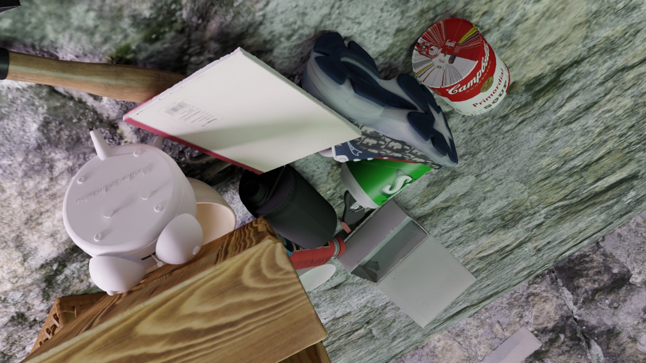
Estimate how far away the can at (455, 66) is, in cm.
65.0
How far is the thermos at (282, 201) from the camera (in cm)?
73.2
